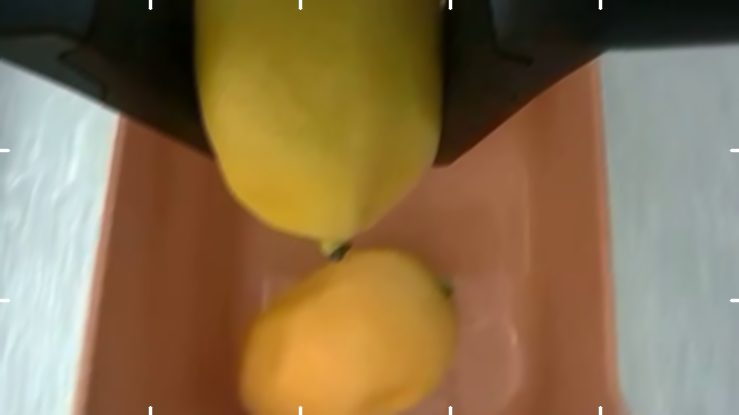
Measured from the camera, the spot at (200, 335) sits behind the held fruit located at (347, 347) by 2.4 cm.
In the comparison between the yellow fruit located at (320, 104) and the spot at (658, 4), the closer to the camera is the spot at (658, 4).
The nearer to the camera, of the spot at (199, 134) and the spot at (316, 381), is the spot at (199, 134).
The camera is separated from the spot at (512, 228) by 18.9 cm.
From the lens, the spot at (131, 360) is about 12.6 cm away.
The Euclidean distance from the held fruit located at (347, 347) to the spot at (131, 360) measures 6.0 cm.
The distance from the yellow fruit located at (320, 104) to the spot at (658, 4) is 4.8 cm.
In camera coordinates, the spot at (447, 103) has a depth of 8.4 cm.
